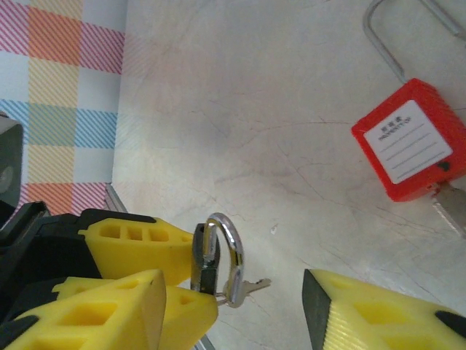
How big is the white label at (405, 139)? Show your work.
Real size ≈ 2.9 cm
Endpoints: (391, 115), (423, 168)
Size in pixels = √((423 − 391)² + (168 − 115)²) = 62 px
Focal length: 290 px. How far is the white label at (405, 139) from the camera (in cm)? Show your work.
Distance = focal length × real size ÷ size in pixels = 290 × 2.9 ÷ 62 = 13.6 cm
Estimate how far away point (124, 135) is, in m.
0.58
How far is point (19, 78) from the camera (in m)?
0.55
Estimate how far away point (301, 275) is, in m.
0.21
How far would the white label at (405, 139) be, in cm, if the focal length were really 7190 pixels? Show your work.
Distance = focal length × real size ÷ size in pixels = 7190 × 2.9 ÷ 62 = 336.3 cm
